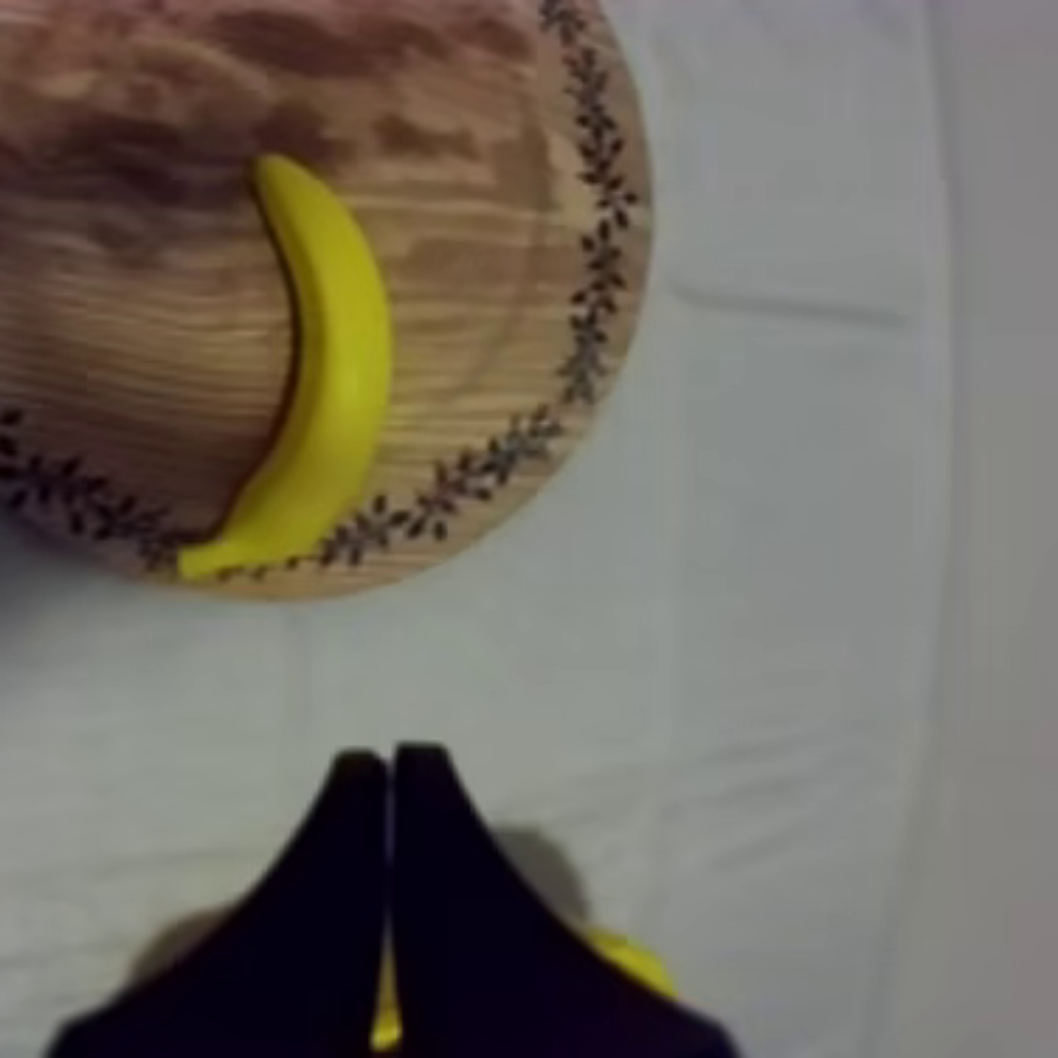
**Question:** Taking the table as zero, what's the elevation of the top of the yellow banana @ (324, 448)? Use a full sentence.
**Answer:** The top of the yellow banana @ (324, 448) is 39 millimetres above the table.

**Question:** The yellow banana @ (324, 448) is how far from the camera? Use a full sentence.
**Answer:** The range from the camera to the yellow banana @ (324, 448) is 361 millimetres.

